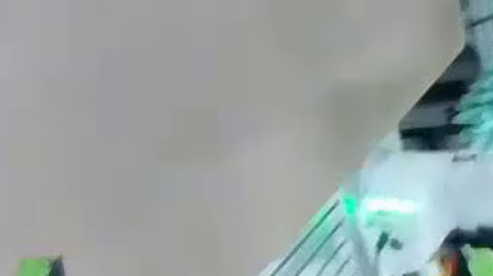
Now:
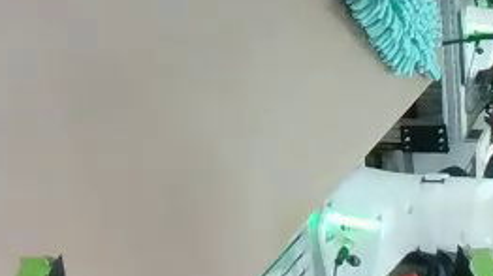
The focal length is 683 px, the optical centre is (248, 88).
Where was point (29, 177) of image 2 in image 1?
[19, 182]
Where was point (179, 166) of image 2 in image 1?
[174, 161]
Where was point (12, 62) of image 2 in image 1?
out of view
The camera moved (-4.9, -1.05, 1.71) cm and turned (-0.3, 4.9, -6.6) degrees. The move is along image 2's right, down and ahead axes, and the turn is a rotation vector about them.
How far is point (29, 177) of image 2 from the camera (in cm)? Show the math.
In image 1: (19, 182)
Lens distortion: too large to triangulate
Depth ≈ 31.5 cm
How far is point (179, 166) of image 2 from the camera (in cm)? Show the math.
In image 1: (174, 161)
Lens distortion: small
Without the rotation = (174, 161) rotated by (0.3, -4.9, 6.6) degrees = (107, 146)
Disparity in x = 107 - 179 = -72 px
Pixels from centre = 107 - 248 = -141 px
Depth = (focal length × move right - pixels from centre × move ahead) / disparity = (683 × (-4.9) - (-141) × 1.71) / (-72) = (-3346.7 - (-241.11)) / (-72) = -3105.59 / (-72) = 43.1 cm
